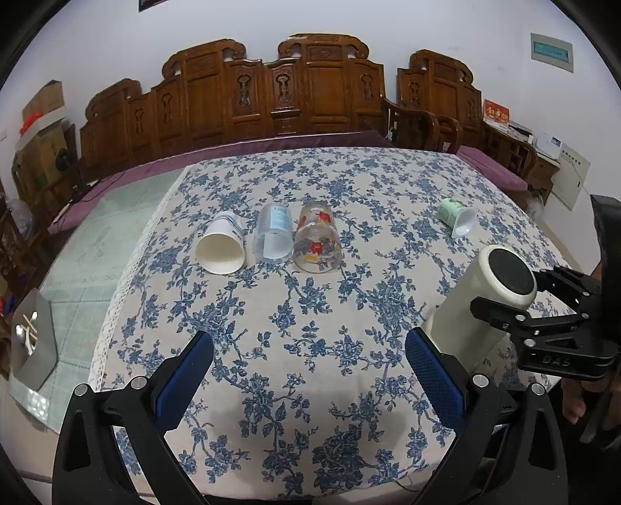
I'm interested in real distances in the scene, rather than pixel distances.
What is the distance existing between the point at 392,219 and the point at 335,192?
0.142 m

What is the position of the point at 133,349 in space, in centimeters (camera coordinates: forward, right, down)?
(23.9, -23.5, 11.3)

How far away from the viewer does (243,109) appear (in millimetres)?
1106

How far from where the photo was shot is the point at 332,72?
3.391ft

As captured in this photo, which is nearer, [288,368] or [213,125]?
[288,368]

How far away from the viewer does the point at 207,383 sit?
0.220 meters

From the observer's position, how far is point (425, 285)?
31.1 cm

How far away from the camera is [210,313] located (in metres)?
0.286

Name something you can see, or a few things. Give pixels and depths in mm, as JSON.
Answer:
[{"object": "tabletop", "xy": [271, 310], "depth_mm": 290}, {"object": "cream cup", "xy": [460, 314], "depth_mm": 182}]

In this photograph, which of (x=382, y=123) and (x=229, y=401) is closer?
(x=229, y=401)

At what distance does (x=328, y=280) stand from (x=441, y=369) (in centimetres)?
25.0

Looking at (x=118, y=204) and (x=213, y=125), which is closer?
(x=118, y=204)

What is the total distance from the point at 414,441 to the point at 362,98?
150.2 centimetres

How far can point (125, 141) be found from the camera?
1050mm

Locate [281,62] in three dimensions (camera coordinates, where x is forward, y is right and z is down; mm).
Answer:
(977, -160, -1129)

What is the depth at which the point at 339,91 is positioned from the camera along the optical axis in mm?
1101

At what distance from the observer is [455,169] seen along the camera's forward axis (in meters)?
0.633

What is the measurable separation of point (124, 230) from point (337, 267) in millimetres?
497
